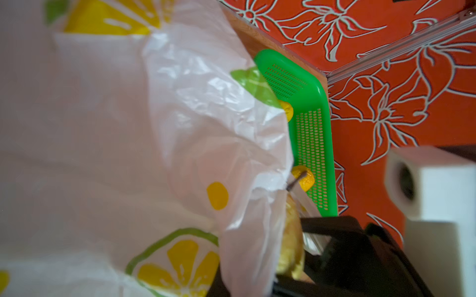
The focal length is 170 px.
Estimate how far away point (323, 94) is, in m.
0.443
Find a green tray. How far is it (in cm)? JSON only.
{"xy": [296, 88], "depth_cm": 43.5}
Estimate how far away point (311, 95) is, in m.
0.448
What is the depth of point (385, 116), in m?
0.567
